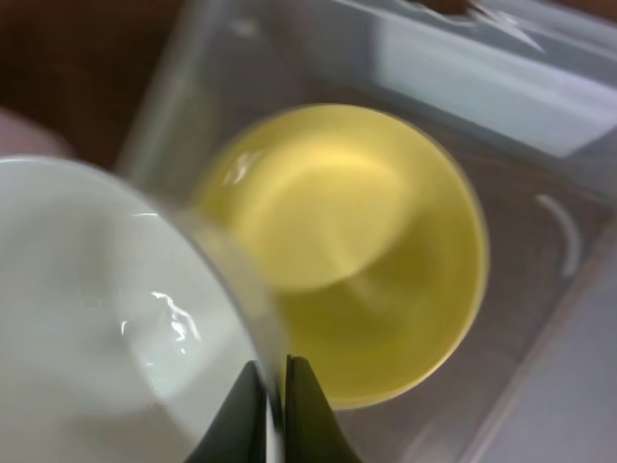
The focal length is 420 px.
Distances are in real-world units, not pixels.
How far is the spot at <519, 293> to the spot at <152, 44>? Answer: 253mm
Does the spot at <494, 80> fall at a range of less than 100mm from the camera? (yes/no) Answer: no
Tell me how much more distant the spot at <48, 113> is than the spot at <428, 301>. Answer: 84mm
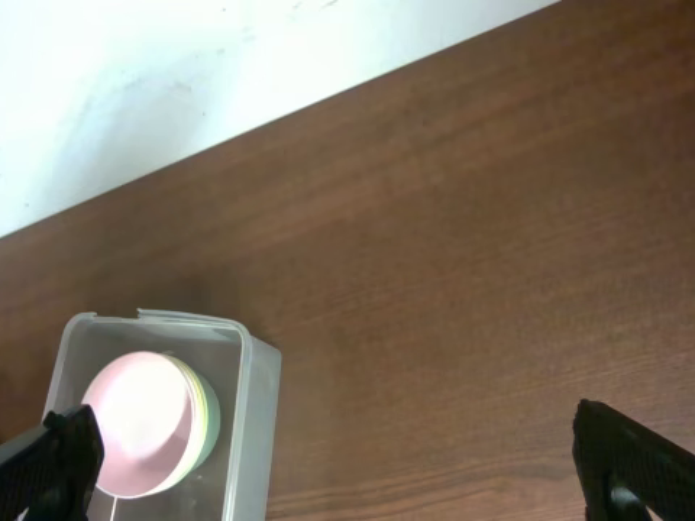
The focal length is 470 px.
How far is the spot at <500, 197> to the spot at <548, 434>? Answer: 208mm
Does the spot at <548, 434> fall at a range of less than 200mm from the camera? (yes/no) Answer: no
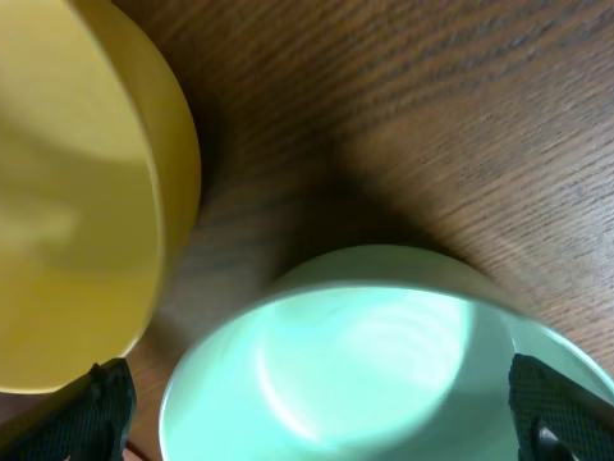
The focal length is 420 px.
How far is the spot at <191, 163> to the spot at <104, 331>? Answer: 58mm
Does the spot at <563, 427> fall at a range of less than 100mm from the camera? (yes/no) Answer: yes
